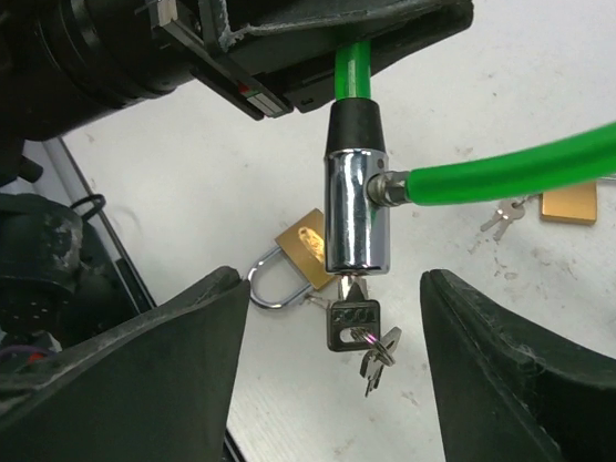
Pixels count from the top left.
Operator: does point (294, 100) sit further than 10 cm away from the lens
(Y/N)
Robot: Y
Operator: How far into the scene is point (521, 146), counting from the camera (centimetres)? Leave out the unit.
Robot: 45.5
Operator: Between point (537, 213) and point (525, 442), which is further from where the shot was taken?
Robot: point (537, 213)
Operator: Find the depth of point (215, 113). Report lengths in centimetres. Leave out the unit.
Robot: 56.1
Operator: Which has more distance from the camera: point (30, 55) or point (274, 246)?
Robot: point (274, 246)
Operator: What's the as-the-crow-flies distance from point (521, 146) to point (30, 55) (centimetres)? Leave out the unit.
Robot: 41.1
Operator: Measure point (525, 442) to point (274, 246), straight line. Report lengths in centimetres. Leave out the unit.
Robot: 40.0
